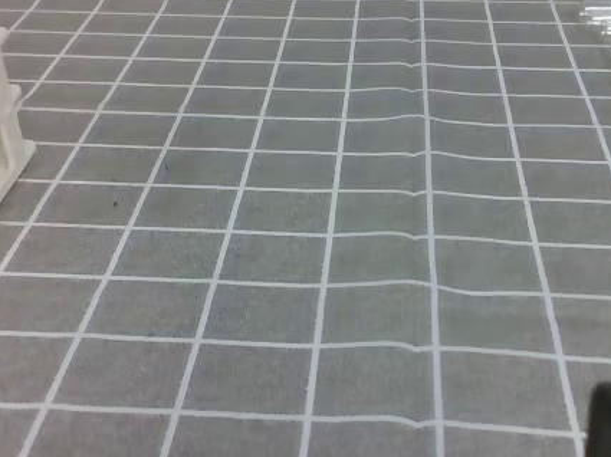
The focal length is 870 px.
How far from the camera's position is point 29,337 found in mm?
343

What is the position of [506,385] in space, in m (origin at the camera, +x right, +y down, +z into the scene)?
(0.073, 0.057, 0.315)

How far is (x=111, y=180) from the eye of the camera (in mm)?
441

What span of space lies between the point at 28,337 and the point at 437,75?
0.303 metres

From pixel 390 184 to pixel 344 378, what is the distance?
13.9 cm

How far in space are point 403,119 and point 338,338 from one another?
7.42 inches

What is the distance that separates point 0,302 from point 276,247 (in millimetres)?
118

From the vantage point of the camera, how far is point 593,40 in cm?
57.8

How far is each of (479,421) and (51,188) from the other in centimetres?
24.4

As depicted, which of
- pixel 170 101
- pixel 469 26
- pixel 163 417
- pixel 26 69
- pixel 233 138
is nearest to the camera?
pixel 163 417

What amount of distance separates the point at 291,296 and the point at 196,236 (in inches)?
2.47

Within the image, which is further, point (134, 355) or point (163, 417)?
point (134, 355)

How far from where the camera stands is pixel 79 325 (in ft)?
1.141

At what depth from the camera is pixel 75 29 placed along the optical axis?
606mm

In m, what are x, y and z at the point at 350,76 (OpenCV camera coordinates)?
(0.027, -0.092, 0.537)

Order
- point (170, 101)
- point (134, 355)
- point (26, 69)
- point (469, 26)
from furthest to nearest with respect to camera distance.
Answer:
point (469, 26), point (26, 69), point (170, 101), point (134, 355)

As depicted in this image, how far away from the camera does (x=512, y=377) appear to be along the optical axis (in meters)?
0.319

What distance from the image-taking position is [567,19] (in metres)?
0.610

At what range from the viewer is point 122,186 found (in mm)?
435

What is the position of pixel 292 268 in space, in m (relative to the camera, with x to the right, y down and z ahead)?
(-0.006, 0.017, 0.376)

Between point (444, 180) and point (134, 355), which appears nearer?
point (134, 355)

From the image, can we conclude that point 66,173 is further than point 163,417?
Yes

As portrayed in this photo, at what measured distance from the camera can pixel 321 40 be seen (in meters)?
0.583
